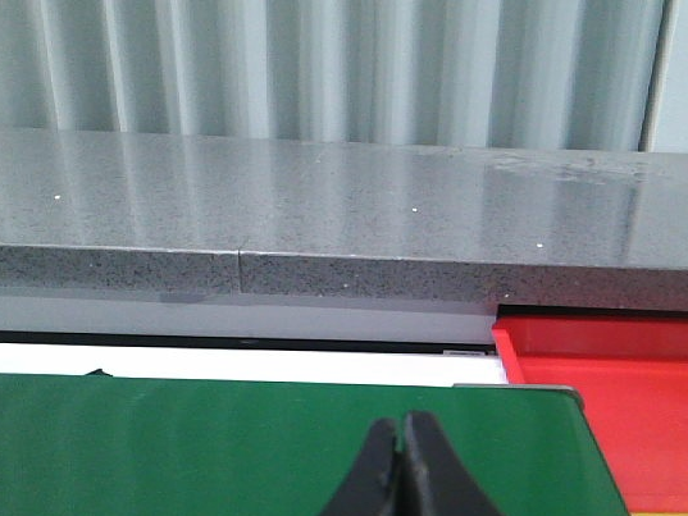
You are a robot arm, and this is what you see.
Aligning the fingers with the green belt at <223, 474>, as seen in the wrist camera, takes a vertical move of 11.8 cm down.
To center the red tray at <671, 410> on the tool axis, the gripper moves 20.5 cm to the right and 18.6 cm down.
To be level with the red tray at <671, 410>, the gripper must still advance 33.0 cm.
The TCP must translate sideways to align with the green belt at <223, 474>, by 8.8 cm to the left.
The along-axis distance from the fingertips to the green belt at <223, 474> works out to 15.6 cm.
